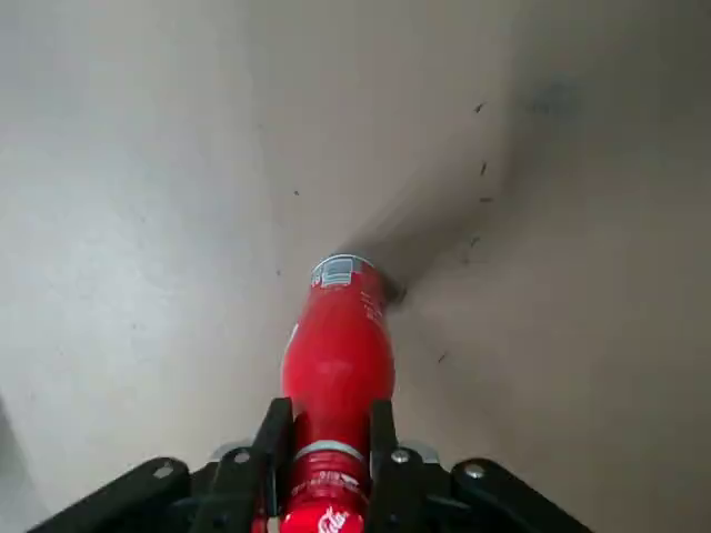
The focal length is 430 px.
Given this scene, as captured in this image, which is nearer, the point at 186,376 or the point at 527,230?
the point at 527,230

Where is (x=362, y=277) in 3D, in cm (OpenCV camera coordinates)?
(0.3, 0.5, 25.1)

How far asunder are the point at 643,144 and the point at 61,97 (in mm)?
352

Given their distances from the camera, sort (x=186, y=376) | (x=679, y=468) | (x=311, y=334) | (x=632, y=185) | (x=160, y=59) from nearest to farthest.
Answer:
(x=311, y=334)
(x=160, y=59)
(x=632, y=185)
(x=186, y=376)
(x=679, y=468)

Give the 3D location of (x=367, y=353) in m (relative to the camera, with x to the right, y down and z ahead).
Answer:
(0.004, 0.035, 0.175)

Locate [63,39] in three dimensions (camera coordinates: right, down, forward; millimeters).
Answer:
(-168, -131, 245)

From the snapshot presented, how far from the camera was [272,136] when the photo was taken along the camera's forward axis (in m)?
0.261

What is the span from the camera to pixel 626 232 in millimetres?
278

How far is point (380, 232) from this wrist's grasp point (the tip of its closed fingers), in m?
0.149

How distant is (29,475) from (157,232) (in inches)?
9.96

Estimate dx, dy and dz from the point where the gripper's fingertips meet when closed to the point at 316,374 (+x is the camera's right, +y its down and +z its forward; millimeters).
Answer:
(-7, -15, 5)

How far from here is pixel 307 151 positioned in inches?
10.39

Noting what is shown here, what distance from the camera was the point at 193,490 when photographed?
0.338 ft

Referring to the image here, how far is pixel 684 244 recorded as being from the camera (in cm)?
28.0

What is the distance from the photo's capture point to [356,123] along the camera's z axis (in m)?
0.258

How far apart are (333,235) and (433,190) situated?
0.230ft

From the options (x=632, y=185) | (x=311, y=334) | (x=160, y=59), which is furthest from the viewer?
(x=632, y=185)

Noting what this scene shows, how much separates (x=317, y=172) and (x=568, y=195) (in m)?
0.159

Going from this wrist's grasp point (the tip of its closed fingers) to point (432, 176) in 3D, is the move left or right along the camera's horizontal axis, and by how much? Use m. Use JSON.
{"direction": "right", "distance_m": 0.056}

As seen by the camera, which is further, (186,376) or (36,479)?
(36,479)

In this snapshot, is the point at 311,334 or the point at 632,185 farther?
the point at 632,185

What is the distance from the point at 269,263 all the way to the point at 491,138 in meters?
0.162

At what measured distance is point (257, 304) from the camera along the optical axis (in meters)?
0.299

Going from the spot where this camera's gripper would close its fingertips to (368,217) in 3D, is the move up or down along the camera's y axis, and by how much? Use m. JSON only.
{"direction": "up", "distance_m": 0.088}

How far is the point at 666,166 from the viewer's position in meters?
0.263

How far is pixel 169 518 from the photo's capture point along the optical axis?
0.098 meters

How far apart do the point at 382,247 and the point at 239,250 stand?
0.095 m
